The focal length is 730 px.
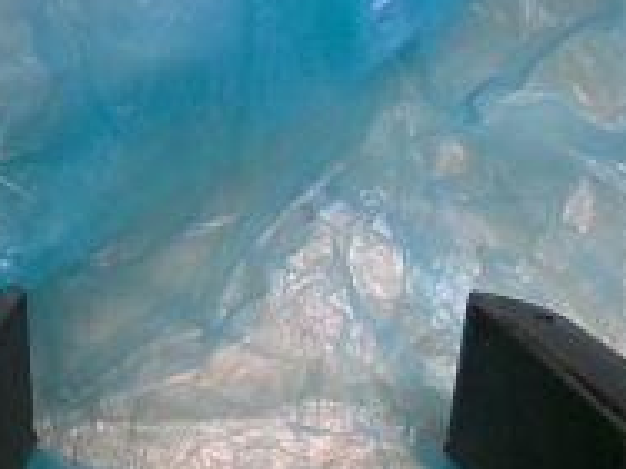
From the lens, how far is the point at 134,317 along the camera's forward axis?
0.335 ft

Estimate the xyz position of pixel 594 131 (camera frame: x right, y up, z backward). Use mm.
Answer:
(52, 19, -151)

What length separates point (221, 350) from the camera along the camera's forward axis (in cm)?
11.3

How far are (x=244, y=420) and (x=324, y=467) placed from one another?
0.014m

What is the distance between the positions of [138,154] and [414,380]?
7.0 centimetres

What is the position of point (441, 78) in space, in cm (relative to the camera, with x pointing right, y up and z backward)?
(2.4, 3.1, -15.4)

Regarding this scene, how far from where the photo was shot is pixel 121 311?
0.099 m

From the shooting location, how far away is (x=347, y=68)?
150mm

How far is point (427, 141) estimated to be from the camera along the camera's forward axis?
14.4 cm

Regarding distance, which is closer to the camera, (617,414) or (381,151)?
(617,414)

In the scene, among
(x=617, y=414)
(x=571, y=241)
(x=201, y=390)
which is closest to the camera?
(x=617, y=414)

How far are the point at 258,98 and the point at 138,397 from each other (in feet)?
0.229

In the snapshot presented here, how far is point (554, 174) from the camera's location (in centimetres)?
14.3

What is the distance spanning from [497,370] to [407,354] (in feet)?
0.038

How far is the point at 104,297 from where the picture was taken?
100 millimetres

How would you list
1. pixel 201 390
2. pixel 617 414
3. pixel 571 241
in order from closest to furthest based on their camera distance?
pixel 617 414 < pixel 201 390 < pixel 571 241

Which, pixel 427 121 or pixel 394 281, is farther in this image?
pixel 427 121

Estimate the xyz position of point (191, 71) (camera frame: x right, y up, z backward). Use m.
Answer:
(-0.024, 0.032, -0.142)

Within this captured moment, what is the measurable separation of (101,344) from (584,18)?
12.8 centimetres

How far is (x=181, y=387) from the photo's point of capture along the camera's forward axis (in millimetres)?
111

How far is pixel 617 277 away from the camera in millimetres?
130

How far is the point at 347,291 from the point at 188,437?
0.115 ft

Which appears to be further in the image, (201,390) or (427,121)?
(427,121)
